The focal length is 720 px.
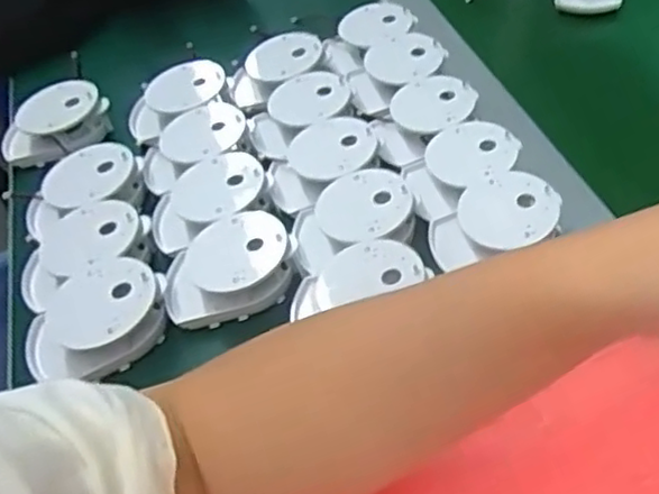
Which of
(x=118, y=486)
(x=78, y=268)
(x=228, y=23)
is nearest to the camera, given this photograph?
(x=118, y=486)

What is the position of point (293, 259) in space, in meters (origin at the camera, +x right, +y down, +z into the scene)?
(-0.019, 0.007, 0.473)

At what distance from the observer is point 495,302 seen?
0.258 metres

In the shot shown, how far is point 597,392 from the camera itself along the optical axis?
0.360 m

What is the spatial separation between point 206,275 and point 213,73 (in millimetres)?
211

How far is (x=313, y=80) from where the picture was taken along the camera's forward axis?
57.5cm

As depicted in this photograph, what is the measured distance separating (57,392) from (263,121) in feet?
1.053

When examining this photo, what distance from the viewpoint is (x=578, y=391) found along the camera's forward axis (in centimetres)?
36.3

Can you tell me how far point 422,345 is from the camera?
0.284 meters

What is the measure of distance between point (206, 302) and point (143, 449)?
17.6 cm

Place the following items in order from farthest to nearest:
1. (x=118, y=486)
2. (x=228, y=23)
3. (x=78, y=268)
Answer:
(x=228, y=23), (x=78, y=268), (x=118, y=486)

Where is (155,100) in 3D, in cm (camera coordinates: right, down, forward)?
(-13.4, -12.0, 61.0)

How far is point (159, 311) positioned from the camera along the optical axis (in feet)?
1.580

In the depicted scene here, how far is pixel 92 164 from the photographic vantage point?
564 mm

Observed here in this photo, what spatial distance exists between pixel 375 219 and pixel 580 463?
19.3 centimetres

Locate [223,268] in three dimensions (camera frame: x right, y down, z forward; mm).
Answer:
(-60, 11, 464)

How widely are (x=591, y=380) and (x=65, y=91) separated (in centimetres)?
47.6

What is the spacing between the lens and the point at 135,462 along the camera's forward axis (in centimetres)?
29.0

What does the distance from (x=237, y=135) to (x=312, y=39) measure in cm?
11.5

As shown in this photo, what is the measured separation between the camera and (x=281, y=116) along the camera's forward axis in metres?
0.566

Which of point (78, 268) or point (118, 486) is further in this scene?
point (78, 268)
